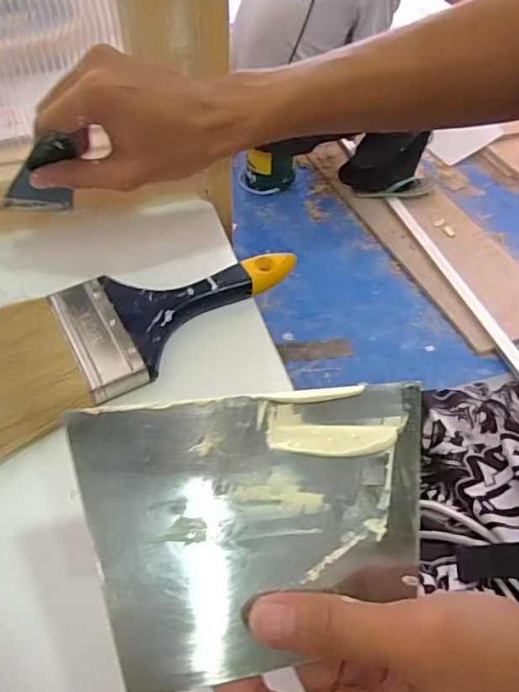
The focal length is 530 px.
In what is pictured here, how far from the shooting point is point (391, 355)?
1.41m

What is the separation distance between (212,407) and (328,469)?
53mm

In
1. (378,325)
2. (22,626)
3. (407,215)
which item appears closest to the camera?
(22,626)

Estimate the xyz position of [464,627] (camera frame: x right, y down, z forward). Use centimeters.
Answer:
(6.8, 9.3, 18.3)

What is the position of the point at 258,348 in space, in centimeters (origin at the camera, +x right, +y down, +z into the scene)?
(-0.1, 0.1, 37.7)

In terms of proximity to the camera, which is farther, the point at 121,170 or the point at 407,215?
the point at 407,215

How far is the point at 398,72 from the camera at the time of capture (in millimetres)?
320

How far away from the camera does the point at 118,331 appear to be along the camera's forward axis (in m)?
0.35

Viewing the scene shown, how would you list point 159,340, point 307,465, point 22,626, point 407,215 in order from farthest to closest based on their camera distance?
point 407,215 > point 159,340 > point 22,626 > point 307,465

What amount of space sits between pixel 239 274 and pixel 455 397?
0.857ft

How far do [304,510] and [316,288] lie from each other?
4.415ft

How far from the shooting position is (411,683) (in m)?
0.18

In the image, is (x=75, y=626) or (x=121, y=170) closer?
(x=75, y=626)

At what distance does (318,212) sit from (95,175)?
1507 millimetres

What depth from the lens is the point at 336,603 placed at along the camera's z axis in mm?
195

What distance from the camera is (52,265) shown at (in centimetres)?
41.8

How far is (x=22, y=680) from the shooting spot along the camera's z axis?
248 millimetres

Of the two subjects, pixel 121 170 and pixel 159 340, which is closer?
pixel 121 170

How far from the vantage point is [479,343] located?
1.43m

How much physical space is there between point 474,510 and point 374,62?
0.34m

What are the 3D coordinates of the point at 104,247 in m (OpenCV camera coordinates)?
(-0.131, -0.083, 0.437)

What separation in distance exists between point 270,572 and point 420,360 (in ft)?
4.18

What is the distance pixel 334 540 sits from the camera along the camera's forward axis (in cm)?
21.0
